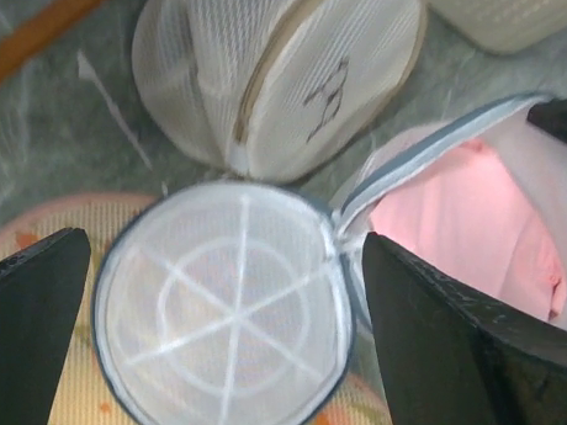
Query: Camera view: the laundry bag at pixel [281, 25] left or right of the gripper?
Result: right
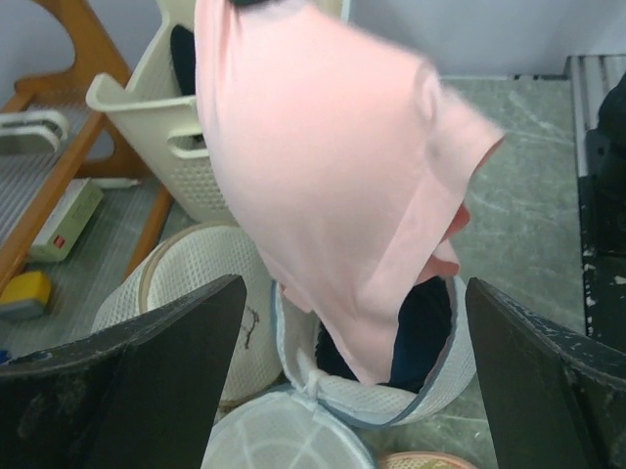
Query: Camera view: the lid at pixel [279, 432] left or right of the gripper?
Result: left
